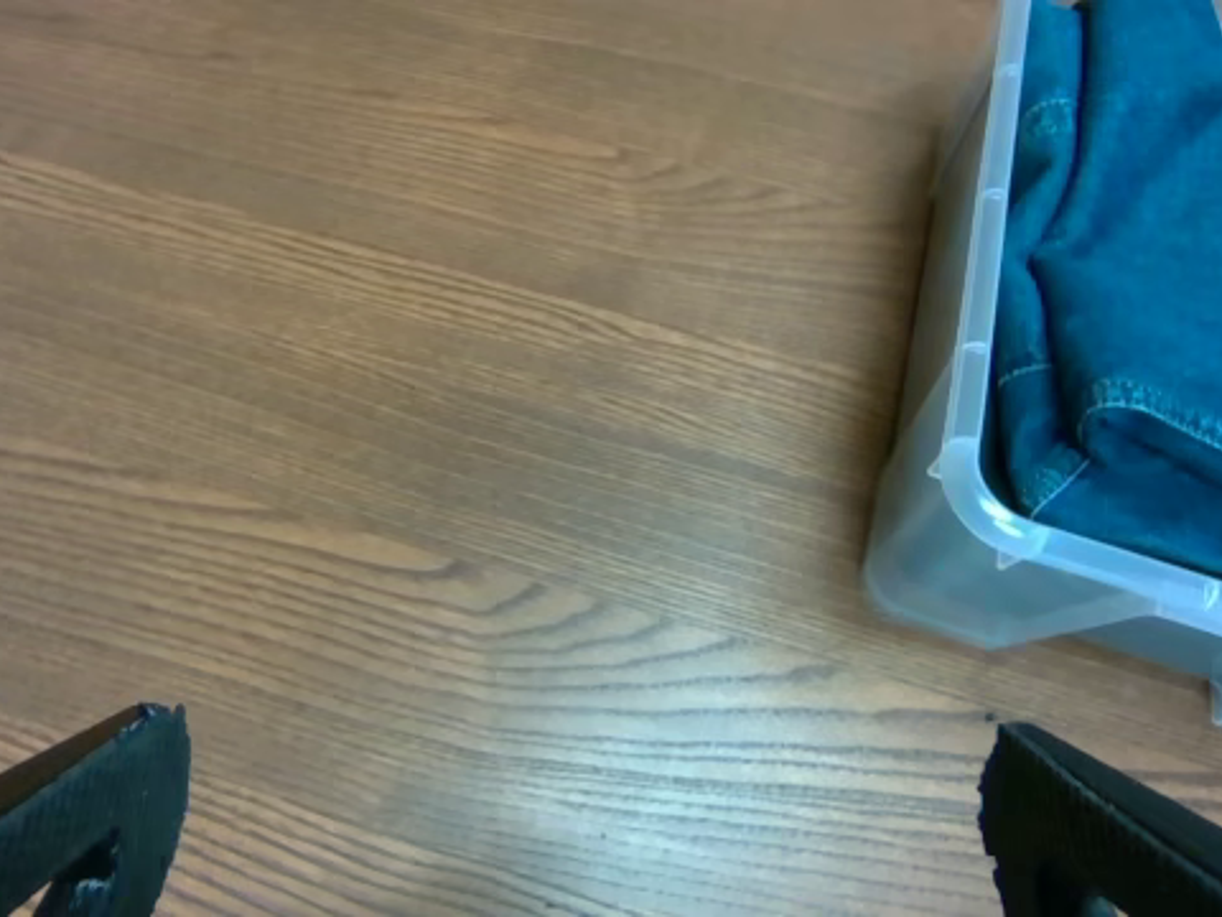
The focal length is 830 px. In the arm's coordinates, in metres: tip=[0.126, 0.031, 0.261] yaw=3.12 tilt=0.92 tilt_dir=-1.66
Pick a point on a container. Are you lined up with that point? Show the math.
Container: pixel (1032, 587)
Spot straight below the gripper: (519, 836)
Gap right in the image ≈ 0.181 m
Gap up in the image ≈ 0.083 m
Image right, in the arm's axes = (cos(yaw), sin(yaw)) = (cos(3.12), sin(3.12)) = (-1.000, 0.022)
Image up, in the arm's axes = (-sin(yaw), cos(yaw)) = (-0.022, -1.000)
Move = gap right * image right + gap up * image up = 0.181 * (-1.000, 0.022) + 0.083 * (-0.022, -1.000) = (-0.183, -0.079) m
Target = tip + move = (0.126, 0.031) + (-0.183, -0.079) = (-0.057, -0.048) m
Length of the move = sqrt((-0.183)^2 + (-0.079)^2) = 0.199 m
Lined up (within 0.02 m)? 0.199 >= 0.02, so no
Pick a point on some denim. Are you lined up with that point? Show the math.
Denim: pixel (1192, 357)
Spot straight below the gripper: (519, 836)
Gap right in the image ≈ 0.239 m
Gap up in the image ≈ 0.160 m
Image right, in the arm's axes = (cos(yaw), sin(yaw)) = (cos(3.12), sin(3.12)) = (-1.000, 0.022)
Image up, in the arm's axes = (-sin(yaw), cos(yaw)) = (-0.022, -1.000)
Move = gap right * image right + gap up * image up = 0.239 * (-1.000, 0.022) + 0.160 * (-0.022, -1.000) = (-0.243, -0.155) m
Target = tip + move = (0.126, 0.031) + (-0.243, -0.155) = (-0.117, -0.124) m
Length of the move = sqrt((-0.243)^2 + (-0.155)^2) = 0.288 m
Lined up (within 0.02 m)? 0.288 >= 0.02, so no
